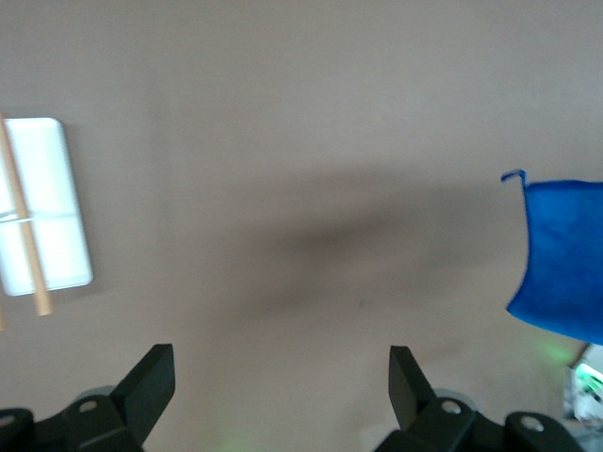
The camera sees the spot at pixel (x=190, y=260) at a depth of 587 millimeters.
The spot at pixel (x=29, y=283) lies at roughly 509 millimeters from the camera.
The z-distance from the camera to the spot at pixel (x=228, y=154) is 576 millimeters.
